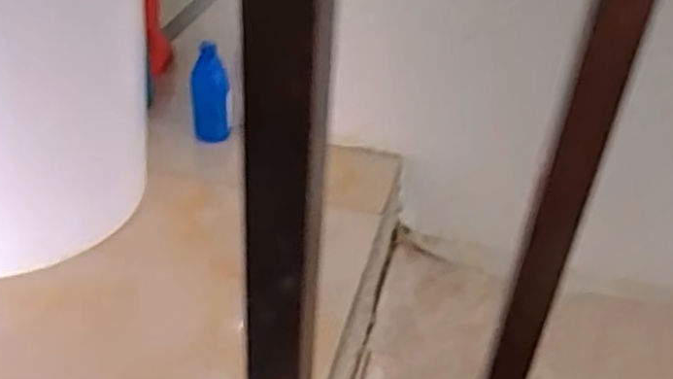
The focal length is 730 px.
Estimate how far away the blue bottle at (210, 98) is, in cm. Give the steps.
Edges: (207, 40), (213, 143)
Actual size ~ 19.3 cm
Size in the image = sqrt((213 - 207)**2 + (143 - 40)**2) = 103 px
Distance = focal length * actual size / size in the image = 730 * 19.3 / 103 = 136.8 cm
